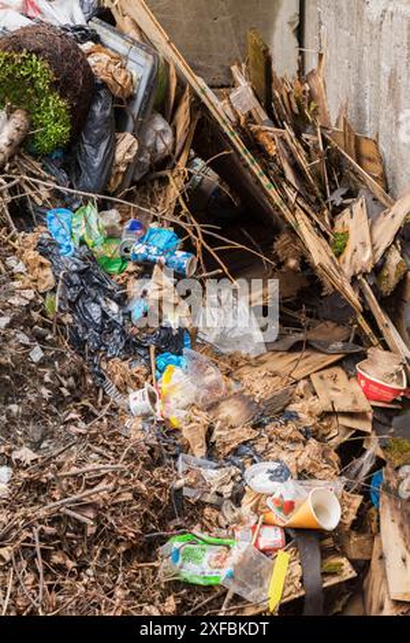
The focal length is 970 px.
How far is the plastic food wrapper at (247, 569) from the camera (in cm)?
471.9
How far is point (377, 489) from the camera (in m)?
5.41
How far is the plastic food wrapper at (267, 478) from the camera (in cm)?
514.5
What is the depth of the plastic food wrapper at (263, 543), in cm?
487.5
